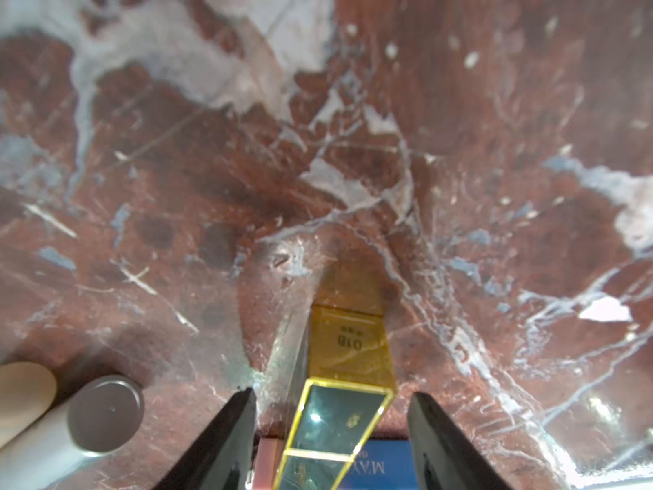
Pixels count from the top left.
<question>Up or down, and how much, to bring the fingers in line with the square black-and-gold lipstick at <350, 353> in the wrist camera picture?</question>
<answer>Up: 31 mm</answer>
